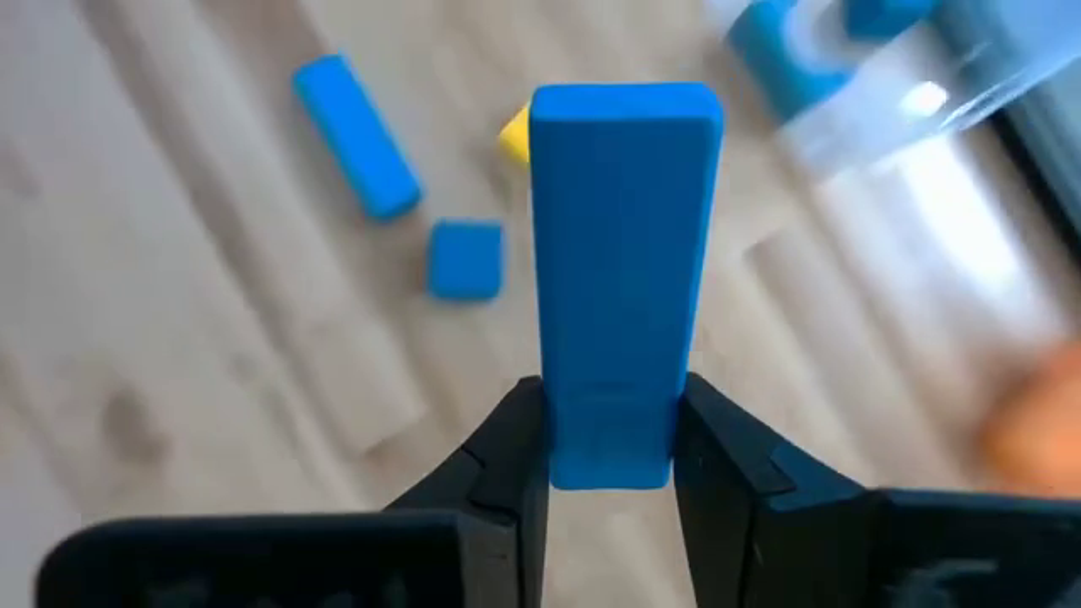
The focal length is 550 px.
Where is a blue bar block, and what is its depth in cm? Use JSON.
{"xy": [625, 137], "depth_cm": 7.0}
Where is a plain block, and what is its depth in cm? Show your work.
Location: (467, 238)
Opposite edges: (465, 220), (465, 299)
Span in the image = 299 − 220 = 79 px
True span ≈ 3.5 cm
Distance = focal length × true span / span in the image = 550 × 3.5 / 79 = 24.4 cm
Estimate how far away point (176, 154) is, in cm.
24.5
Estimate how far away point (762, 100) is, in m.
0.31
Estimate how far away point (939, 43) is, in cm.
33.4
